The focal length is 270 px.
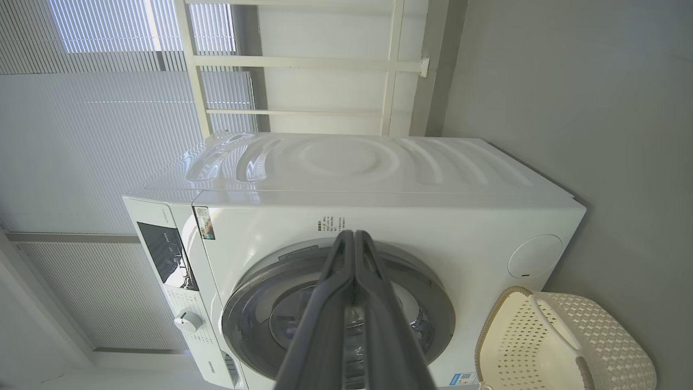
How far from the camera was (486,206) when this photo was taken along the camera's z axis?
0.427m

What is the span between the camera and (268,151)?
0.601m

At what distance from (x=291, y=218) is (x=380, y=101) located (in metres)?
0.850

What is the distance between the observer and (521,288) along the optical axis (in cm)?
44.4

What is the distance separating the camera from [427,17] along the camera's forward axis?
102.4 cm

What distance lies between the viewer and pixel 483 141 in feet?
2.396

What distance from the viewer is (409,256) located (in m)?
0.440

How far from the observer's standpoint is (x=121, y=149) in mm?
1122

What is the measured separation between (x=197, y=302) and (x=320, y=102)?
2.863 ft

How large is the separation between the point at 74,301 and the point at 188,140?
121.8 cm

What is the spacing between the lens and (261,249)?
17.83 inches

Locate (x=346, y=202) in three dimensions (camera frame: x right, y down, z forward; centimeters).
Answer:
(0.1, 1.5, 42.8)

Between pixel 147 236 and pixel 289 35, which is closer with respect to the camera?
pixel 147 236

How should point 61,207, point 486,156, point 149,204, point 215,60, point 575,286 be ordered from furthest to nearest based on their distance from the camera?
point 61,207 → point 215,60 → point 486,156 → point 575,286 → point 149,204

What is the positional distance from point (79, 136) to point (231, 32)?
0.813m

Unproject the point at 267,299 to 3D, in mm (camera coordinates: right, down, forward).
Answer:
(-138, 189, 462)

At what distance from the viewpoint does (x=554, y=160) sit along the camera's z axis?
526 millimetres

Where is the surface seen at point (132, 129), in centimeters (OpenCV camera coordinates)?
(-90.1, -27.1, 109.1)

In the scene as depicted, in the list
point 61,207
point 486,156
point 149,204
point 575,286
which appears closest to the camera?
point 149,204

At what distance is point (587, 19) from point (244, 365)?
950mm

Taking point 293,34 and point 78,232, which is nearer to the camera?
point 293,34

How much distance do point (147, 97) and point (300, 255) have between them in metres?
1.077
